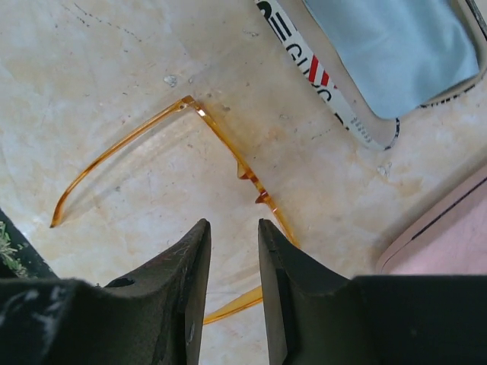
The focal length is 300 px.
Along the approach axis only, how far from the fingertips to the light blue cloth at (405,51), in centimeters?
10.6 centimeters.

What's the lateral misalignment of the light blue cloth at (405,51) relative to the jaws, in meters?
Right: 0.107 meters.

